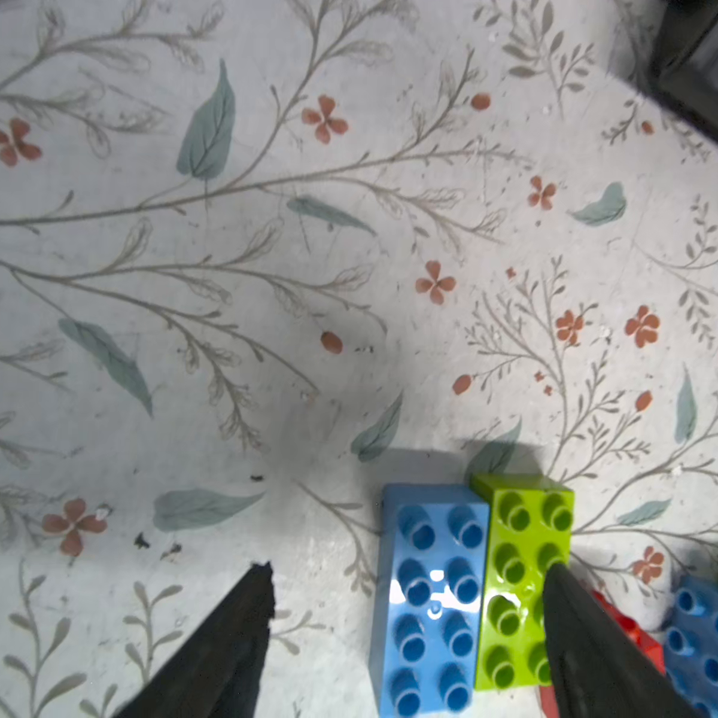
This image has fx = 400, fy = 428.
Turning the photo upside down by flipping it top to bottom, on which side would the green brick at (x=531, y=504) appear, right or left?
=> right
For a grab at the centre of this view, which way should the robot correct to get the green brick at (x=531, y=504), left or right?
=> right
